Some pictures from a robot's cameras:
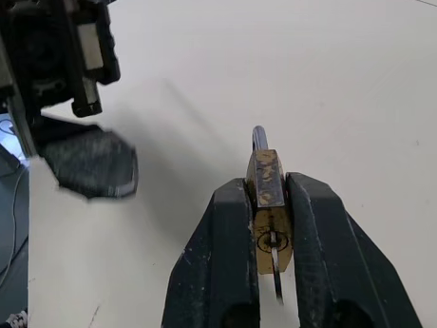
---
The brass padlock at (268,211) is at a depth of 0.086 metres.
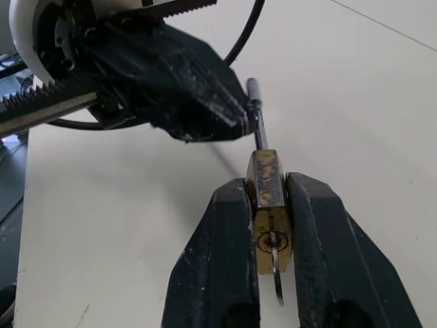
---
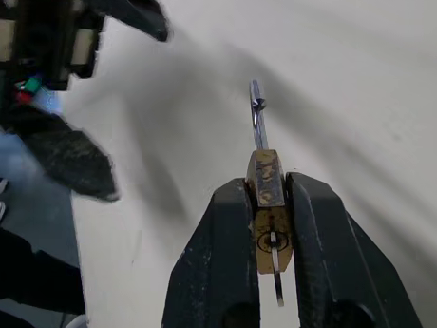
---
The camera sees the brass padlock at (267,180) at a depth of 0.090 metres.
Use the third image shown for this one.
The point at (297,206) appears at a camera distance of 0.081 metres.
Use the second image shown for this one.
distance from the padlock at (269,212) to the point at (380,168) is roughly 0.187 metres
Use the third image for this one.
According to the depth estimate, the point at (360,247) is 0.067 metres from the camera.
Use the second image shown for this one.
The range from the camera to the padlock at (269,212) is 0.087 metres.
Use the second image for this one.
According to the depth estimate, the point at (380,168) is 0.247 metres from the camera.
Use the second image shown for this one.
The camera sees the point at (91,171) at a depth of 0.317 metres.
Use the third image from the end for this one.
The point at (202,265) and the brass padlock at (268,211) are 0.024 metres apart.
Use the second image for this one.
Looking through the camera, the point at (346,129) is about 0.280 metres away.
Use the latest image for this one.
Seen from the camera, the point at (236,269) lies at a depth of 0.066 metres.
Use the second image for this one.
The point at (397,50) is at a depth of 0.338 metres.
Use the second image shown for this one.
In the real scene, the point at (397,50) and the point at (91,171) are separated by 0.295 metres, point to point.
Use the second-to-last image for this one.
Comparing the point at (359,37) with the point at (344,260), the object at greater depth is the point at (359,37).
